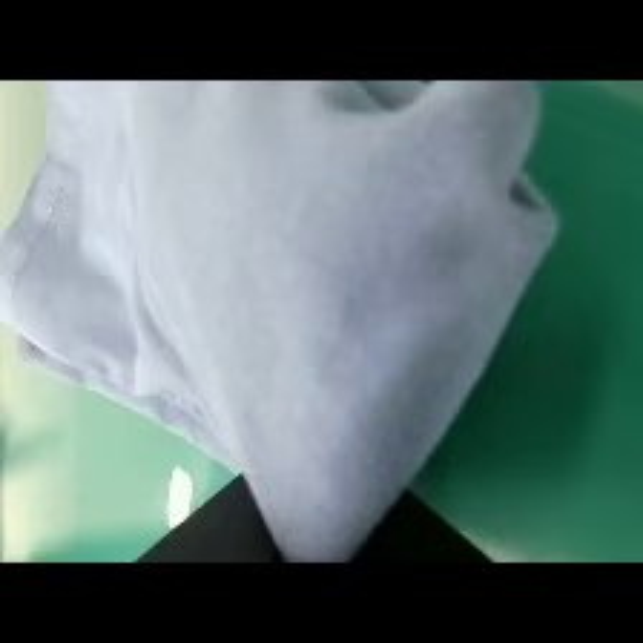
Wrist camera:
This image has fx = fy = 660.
distance from camera to the spot at (193, 529), in millimetres? 113
What's the distance from my viewpoint to the spot at (228, 512), in millimetres? 120
How far back from the lens is the spot at (432, 521), in millimetres? 118
Give the depth of the spot at (242, 503) relative to the camera. In millimetres, please. 125
